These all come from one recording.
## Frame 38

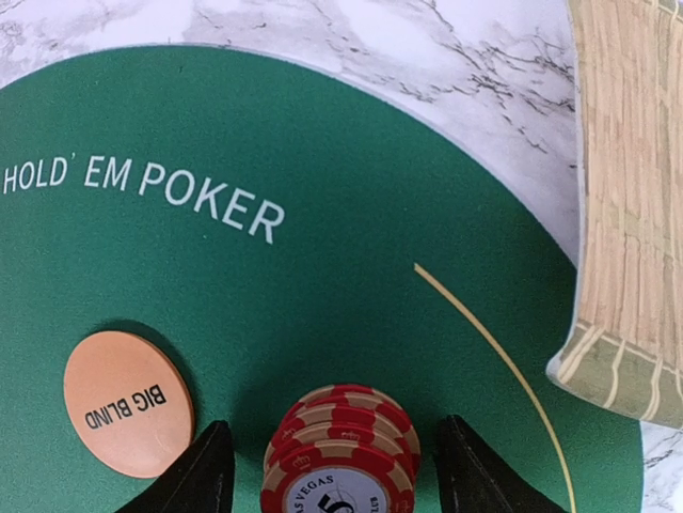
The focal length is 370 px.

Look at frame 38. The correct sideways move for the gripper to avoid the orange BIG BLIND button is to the right.
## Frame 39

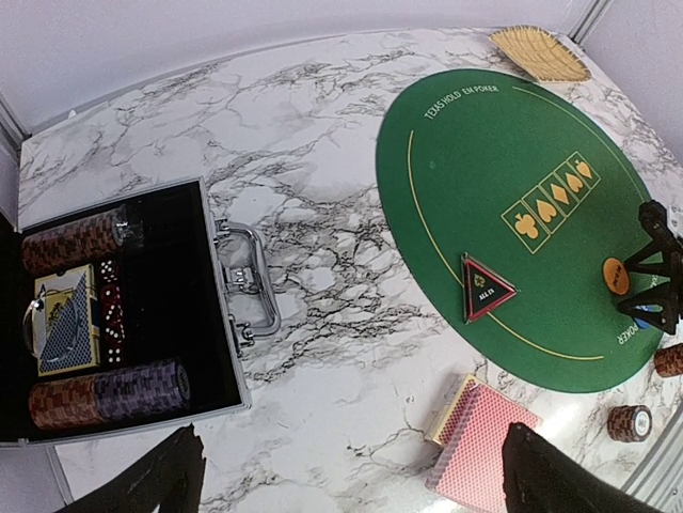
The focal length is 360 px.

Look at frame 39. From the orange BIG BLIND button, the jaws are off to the left as seen in the photo.
